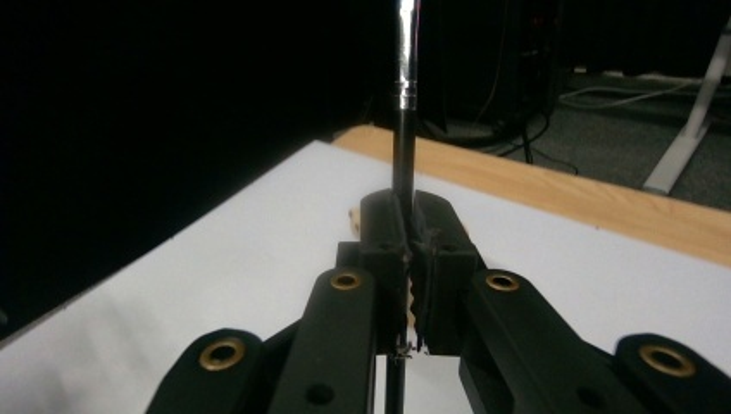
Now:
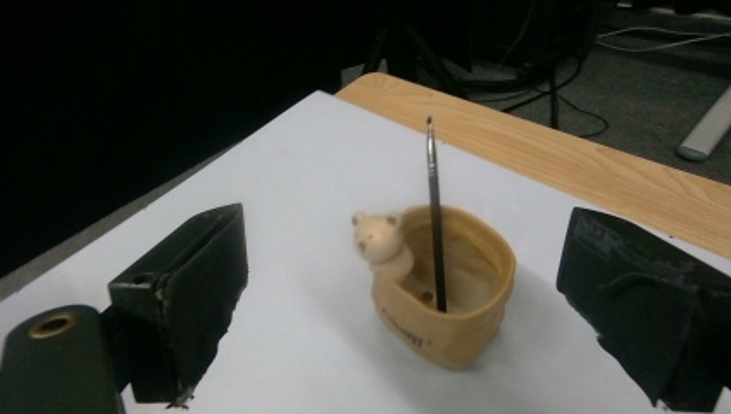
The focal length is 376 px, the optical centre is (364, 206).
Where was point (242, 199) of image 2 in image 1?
[256, 225]
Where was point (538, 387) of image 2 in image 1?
hidden
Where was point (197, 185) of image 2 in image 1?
[217, 217]
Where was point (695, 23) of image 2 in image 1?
[643, 84]
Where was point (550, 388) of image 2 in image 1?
hidden
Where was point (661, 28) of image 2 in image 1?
[614, 88]
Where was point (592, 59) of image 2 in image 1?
[558, 115]
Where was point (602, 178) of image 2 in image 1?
[548, 193]
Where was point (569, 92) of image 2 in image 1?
[541, 144]
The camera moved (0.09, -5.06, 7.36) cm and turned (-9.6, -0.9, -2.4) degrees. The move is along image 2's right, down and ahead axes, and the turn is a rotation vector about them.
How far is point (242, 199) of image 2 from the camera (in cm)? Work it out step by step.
Same point in image 1: (256, 225)
Lens distortion: small
Without the rotation = (256, 225) rotated by (9.6, 0.9, 2.4) degrees = (262, 157)
Shift in y = 157 - 199 = -42 px
Pixels from centre = 157 - 206 = -49 px
Depth = (focal length · move down - pixels from centre · move ahead) / shift = (376 · (-5.06) - (-49) · 7.36) / (-42) = (-1902.56 - (-360.64)) / (-42) = -1541.92 / (-42) = 36.7 cm
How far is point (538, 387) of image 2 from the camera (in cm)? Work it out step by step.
Same point in image 1: hidden, so can't triangulate
Depth ≈ 22.1 cm
